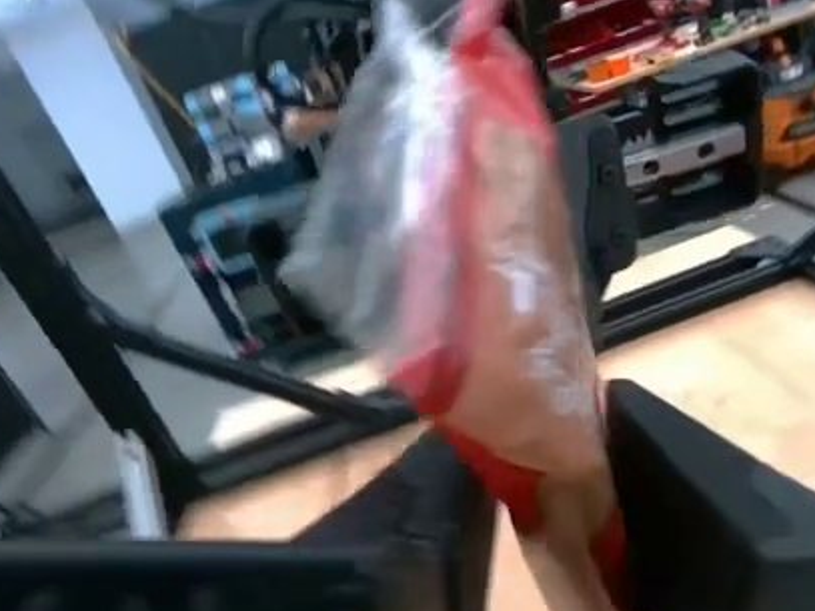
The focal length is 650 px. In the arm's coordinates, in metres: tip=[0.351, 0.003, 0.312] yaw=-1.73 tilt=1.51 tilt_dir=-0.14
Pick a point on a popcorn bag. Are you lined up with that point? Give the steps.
Popcorn bag: pixel (485, 263)
Spot straight below the gripper: below the picture
Gap right in the picture: about 0.002 m
Gap up in the picture: about -0.027 m, ignoring height (the point only appears above the landing spot because of the viewpoint)
Picture right, in the arm's axes = (cos(yaw), sin(yaw)) = (cos(-1.73), sin(-1.73)) = (-0.159, -0.987)
Picture up, in the arm's axes = (-sin(yaw), cos(yaw)) = (0.987, -0.159)
Move = gap right * picture right + gap up * picture up = 0.002 * (-0.159, -0.987) + (-0.027) * (0.987, -0.159) = (-0.027, 0.002) m
New position = tip + move = (0.351, 0.003) + (-0.027, 0.002) = (0.324, 0.005) m
Length of the move = sqrt((-0.027)^2 + 0.002^2) = 0.027 m
Lined up (within 0.02 m)? 0.027 >= 0.02, so no
